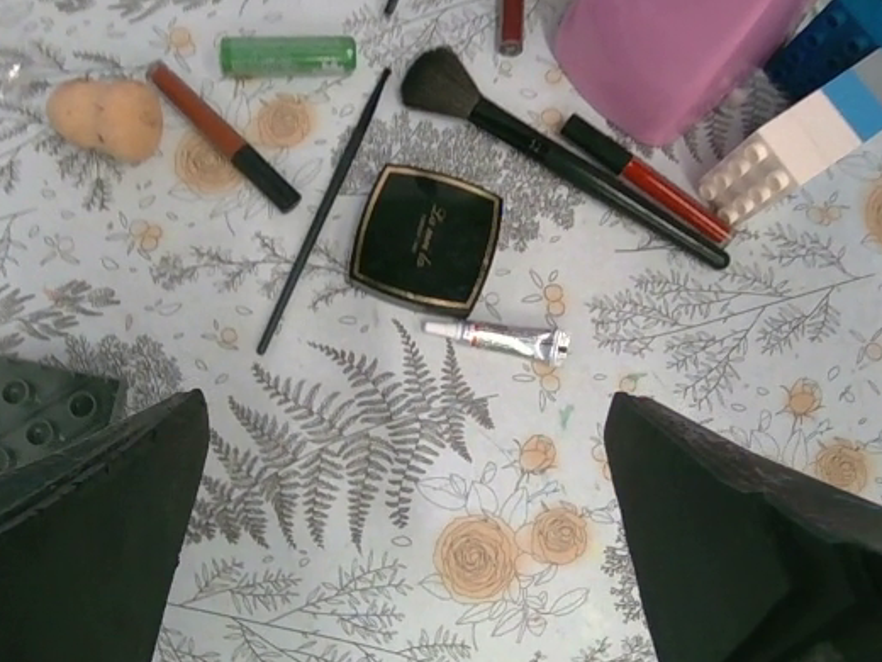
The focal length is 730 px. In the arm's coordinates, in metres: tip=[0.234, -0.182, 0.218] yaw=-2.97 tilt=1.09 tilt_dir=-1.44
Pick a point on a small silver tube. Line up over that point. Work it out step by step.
Small silver tube: at (541, 345)
Going straight down, the gripper lands at: (377, 452)
Offset right in the image ≈ 0.080 m
Offset up in the image ≈ 0.051 m
Image right, in the arm's axes = (cos(yaw), sin(yaw)) = (cos(-2.97), sin(-2.97)) = (-0.985, -0.171)
Image up, in the arm's axes = (-sin(yaw), cos(yaw)) = (0.171, -0.985)
Move = offset right × image right + offset up × image up = 0.080 × (-0.985, -0.171) + 0.051 × (0.171, -0.985) = (-0.070, -0.064) m
Goal = tip + move = (0.234, -0.182) + (-0.070, -0.064) = (0.164, -0.246) m
Length of the move = √((-0.070)² + (-0.064)²) = 0.095 m
Lined up already (within 0.02 m)? 0.095 ≥ 0.02, so no
